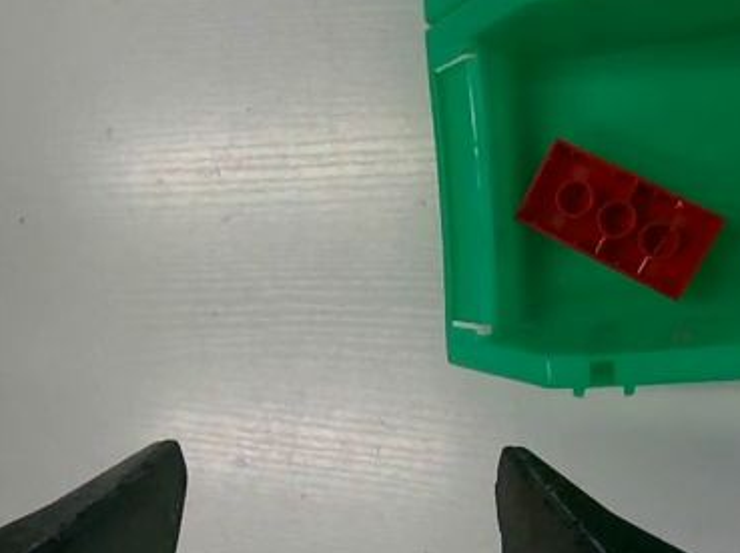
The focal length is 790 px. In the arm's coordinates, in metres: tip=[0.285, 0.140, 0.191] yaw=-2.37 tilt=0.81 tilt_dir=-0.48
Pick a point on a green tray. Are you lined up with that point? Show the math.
Green tray: pixel (710, 359)
Where the gripper would land if it went straight down: (474, 378)
Gap right in the image: about 0.072 m
Gap up in the image: about 0.012 m
Image right, in the arm's axes = (cos(yaw), sin(yaw)) = (cos(-2.37), sin(-2.37)) = (-0.717, -0.697)
Image up, in the arm's axes = (-sin(yaw), cos(yaw)) = (0.697, -0.717)
Move = gap right * image right + gap up * image up = 0.072 * (-0.717, -0.697) + 0.012 * (0.697, -0.717) = (-0.043, -0.059) m
Goal = tip + move = (0.285, 0.140) + (-0.043, -0.059) = (0.242, 0.081) m
Length of the move = sqrt((-0.043)^2 + (-0.059)^2) = 0.073 m
Lined up (within 0.02 m)? 0.073 >= 0.02, so no
